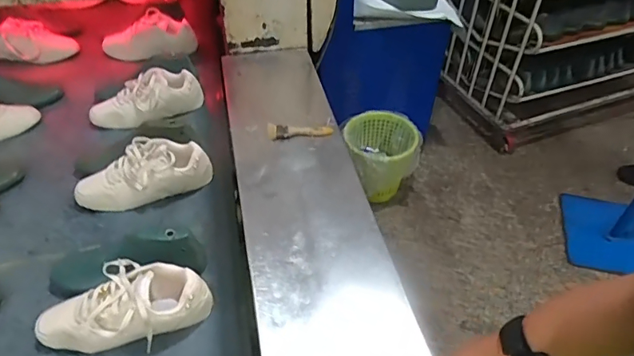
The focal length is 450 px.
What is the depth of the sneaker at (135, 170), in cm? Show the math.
Edges: (74, 198), (208, 157)
True size across the line of sight ~ 27.7 cm
Apparent size = sqrt((208 - 74)**2 + (198 - 157)**2) = 140 px
Depth = focal length * true size / apparent size = 450 * 27.7 / 140 = 89.0 cm
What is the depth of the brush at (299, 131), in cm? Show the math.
Edges: (267, 130), (332, 133)
True size across the line of sight ~ 14.2 cm
Apparent size = sqrt((332 - 267)**2 + (133 - 130)**2) = 65 px
Depth = focal length * true size / apparent size = 450 * 14.2 / 65 = 98.3 cm
